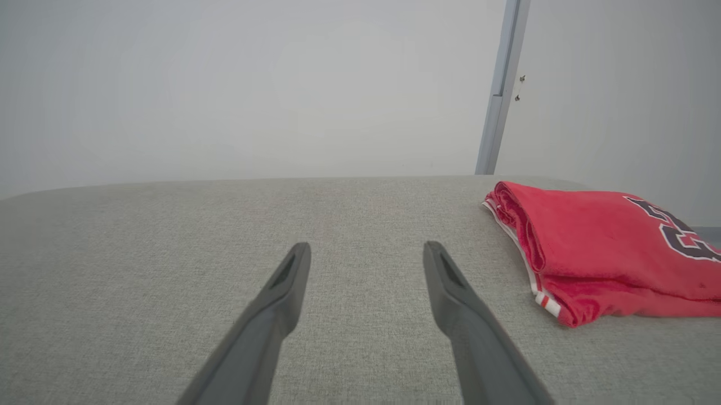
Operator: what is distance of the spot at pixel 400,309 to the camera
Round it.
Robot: roughly 22 centimeters
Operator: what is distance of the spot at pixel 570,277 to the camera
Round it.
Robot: roughly 23 centimeters
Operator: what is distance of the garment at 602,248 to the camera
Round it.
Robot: roughly 23 centimeters
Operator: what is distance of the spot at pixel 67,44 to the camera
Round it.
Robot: roughly 48 centimeters
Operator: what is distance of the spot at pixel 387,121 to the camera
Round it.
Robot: roughly 60 centimeters
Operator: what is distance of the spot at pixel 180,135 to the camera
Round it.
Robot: roughly 59 centimeters
